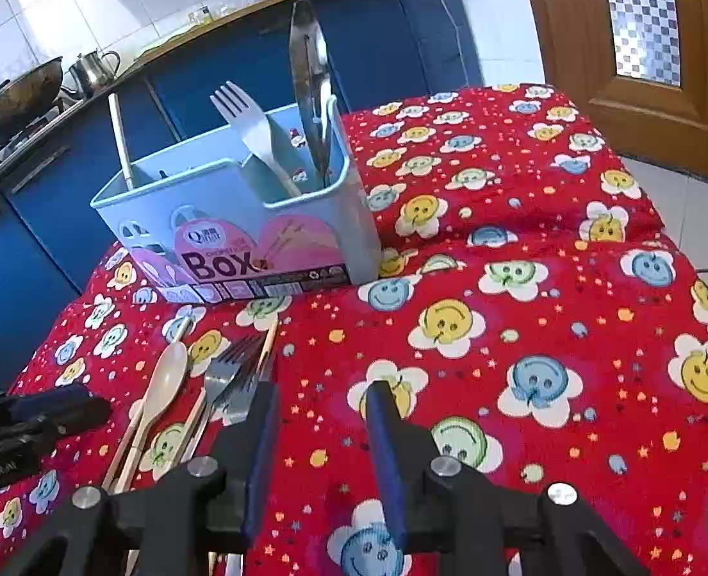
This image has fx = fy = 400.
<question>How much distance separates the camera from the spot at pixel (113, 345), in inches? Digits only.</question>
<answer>11.5</answer>
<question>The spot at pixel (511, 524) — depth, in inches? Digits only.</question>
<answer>2.6</answer>
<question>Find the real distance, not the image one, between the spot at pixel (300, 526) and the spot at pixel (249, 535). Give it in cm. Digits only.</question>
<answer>9.9</answer>
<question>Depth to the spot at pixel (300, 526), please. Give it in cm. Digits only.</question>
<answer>14.7</answer>
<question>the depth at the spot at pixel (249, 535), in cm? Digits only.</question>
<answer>6.4</answer>
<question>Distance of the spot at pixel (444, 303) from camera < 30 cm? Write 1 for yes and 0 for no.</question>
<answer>1</answer>
